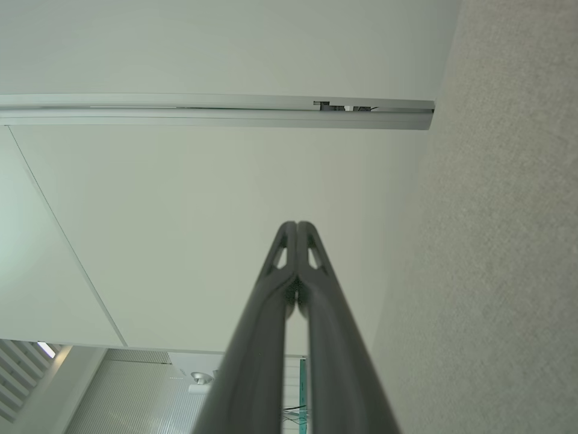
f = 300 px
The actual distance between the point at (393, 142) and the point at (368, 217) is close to 21.6 cm.
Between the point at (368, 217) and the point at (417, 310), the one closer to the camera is the point at (417, 310).
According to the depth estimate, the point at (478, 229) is 23.5 cm from the camera.
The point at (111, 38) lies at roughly 60.6 cm from the camera.
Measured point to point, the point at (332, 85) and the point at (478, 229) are 48.7 cm apart.
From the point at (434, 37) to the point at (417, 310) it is 51.6 cm.
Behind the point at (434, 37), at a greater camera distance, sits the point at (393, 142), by 12.7 cm.
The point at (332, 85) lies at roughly 62.0 cm from the camera.
